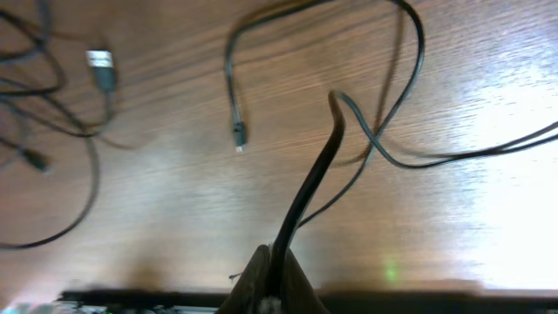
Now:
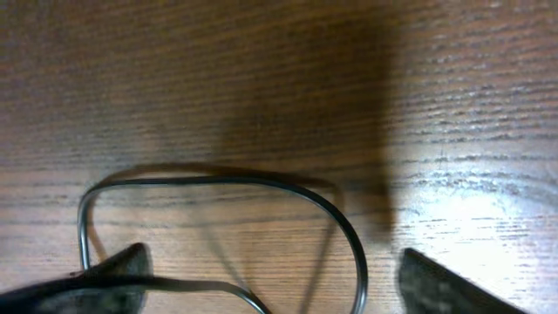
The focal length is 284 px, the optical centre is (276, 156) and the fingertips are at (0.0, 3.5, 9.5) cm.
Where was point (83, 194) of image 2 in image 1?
[225, 43]
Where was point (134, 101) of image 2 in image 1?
out of view
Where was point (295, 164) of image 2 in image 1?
out of view
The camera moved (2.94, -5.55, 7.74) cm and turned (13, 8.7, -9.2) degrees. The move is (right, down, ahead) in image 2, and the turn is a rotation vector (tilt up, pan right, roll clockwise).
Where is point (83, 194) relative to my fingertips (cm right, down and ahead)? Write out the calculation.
In image 1: (225, 43)
Lens distortion: small
Corrected for the turn = (225, 43) rotated by (-13, -8.7, 9.2) degrees = (197, 100)
Parallax in x = 197 - 83 = 114 px
Pixels from centre = 197 - 276 = -79 px
Depth = (focal length * move right - pixels from centre * move ahead) / parallax = (284 * 2.94 - (-79) * 7.74) / 114 = (834.96 - (-611.46)) / 114 = 1446.42 / 114 = 12.7 cm
Right of the camera = (x - centre x) * depth / focal length = (83 - 276) * 12.7 / 284 = -8.6 cm
Down from the camera = (y - centre y) * depth / focal length = (194 - 156) * 12.7 / 284 = 1.7 cm
From the fingertips = (right, down, depth) - fingertips = (-8.6, 1.7, 12.7) - (0.0, 3.5, 9.5) = (-8.6, -1.8, 3.2) cm
Is that point where the fingertips would close? no
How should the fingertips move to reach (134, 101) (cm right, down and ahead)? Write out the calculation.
In image 1: out of view, so can't triangulate
Depth by eye ~ 10.0 cm
Right of the camera = (x - centre x) * depth / focal length = (134 - 276) * 10.0 / 284 = -5.0 cm
Down from the camera = (y - centre y) * depth / focal length = (101 - 156) * 10.0 / 284 = -1.9 cm
From the fingertips = (right, down, depth) - fingertips = (-5.0, -1.9, 10.0) - (0.0, 3.5, 9.5) = (-5.0, -5.4, 0.5) cm
Is that point where the fingertips would close? no
